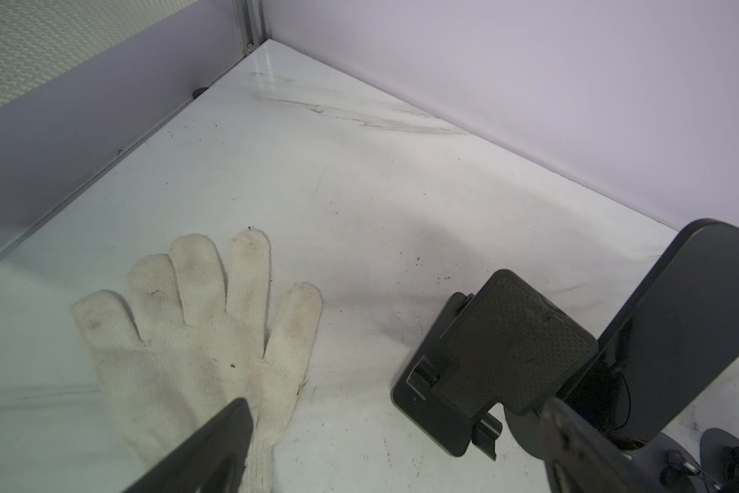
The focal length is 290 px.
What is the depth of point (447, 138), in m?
0.396
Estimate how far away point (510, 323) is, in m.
0.170
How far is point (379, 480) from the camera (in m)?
0.206
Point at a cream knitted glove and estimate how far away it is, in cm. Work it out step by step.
Location: (174, 370)
Edges: (79, 331), (299, 384)
Apparent span = √((299 − 79)² + (384 − 331)²) = 226 px
Actual span ≈ 15.6 cm
Distance from the camera = focal length × actual span / apparent span = 290 × 15.6 / 226 = 20.0 cm
